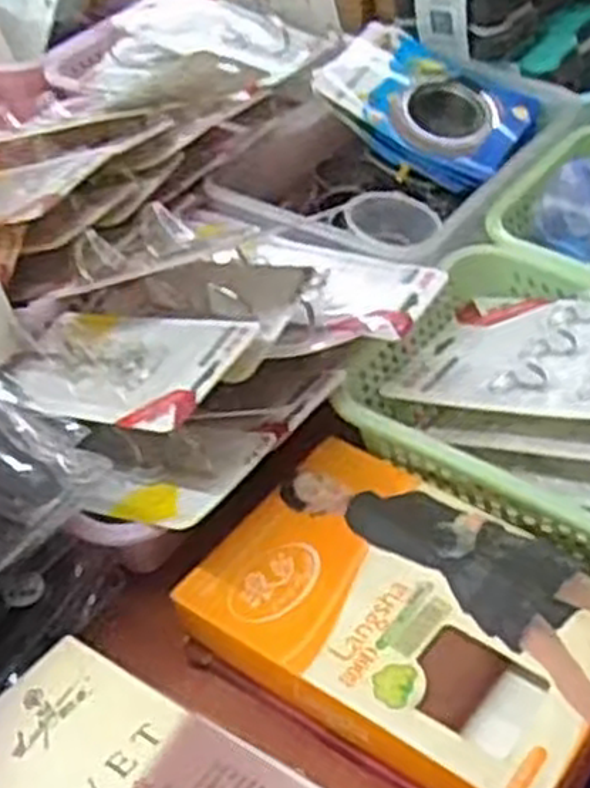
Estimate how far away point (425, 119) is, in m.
0.878
